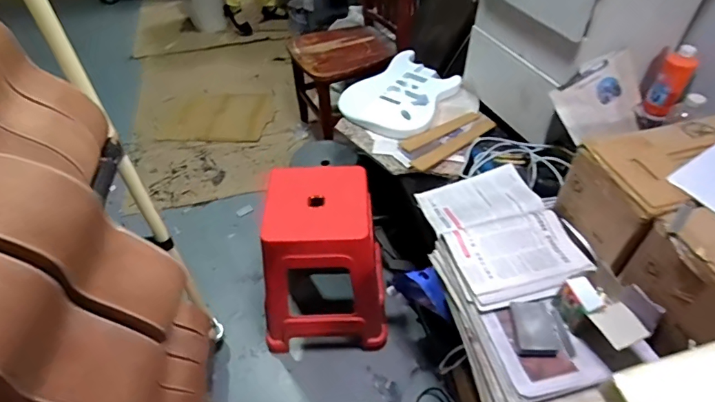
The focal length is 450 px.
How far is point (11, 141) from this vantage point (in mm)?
568

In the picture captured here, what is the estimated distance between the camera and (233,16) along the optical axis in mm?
2681

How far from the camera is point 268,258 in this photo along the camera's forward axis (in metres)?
1.16

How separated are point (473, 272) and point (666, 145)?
1.473ft

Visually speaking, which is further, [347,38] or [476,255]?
[347,38]

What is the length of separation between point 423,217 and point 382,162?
26.9 cm

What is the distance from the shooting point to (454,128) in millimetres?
1360

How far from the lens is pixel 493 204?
3.589 ft

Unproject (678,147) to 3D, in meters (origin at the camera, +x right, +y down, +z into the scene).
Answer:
(0.626, -0.104, 0.883)

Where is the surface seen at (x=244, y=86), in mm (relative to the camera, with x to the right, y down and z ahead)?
(-594, -605, 2392)

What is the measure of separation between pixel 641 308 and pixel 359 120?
0.91 metres

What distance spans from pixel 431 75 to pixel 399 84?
12.4 centimetres

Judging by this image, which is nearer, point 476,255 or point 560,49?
point 476,255

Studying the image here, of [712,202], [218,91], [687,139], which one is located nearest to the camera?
[712,202]

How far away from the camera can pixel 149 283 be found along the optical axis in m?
0.45

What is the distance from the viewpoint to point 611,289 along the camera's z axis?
2.694 feet

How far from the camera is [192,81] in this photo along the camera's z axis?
8.158 ft

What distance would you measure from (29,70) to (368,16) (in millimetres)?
1423

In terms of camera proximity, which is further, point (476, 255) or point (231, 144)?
point (231, 144)

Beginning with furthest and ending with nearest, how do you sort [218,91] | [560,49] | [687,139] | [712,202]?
[218,91]
[560,49]
[687,139]
[712,202]

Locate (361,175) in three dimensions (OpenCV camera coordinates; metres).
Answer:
(0.012, -0.070, 1.232)

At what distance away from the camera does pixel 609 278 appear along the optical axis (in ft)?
2.70

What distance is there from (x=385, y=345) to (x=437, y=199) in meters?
0.51
